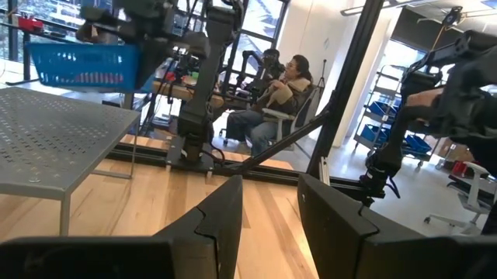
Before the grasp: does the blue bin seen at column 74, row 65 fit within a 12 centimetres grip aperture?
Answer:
yes
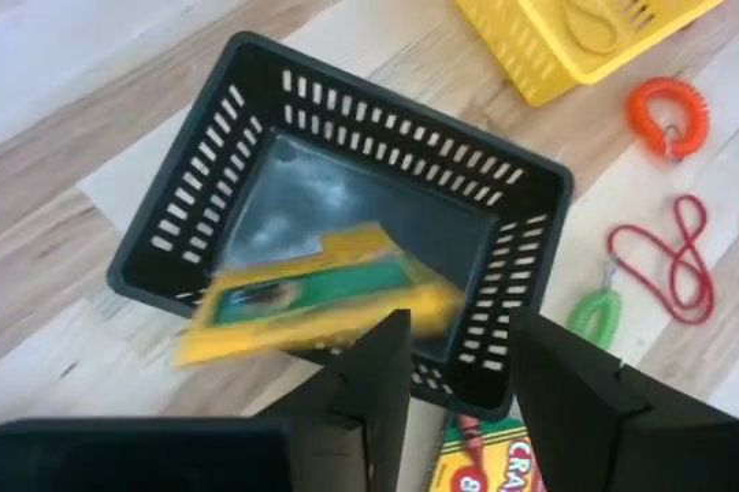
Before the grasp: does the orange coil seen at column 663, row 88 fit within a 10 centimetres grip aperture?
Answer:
yes
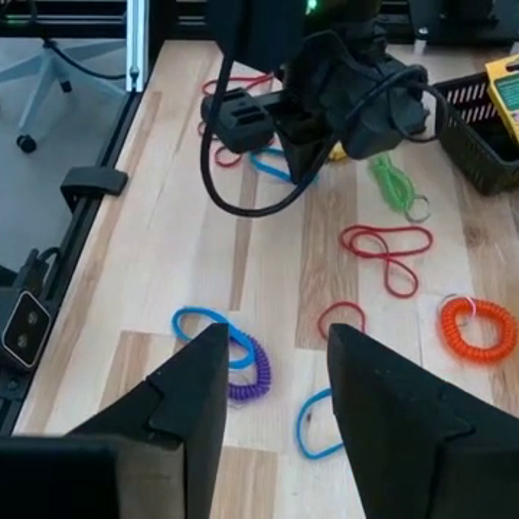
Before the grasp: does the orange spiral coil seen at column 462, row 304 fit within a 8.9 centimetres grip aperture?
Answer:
yes
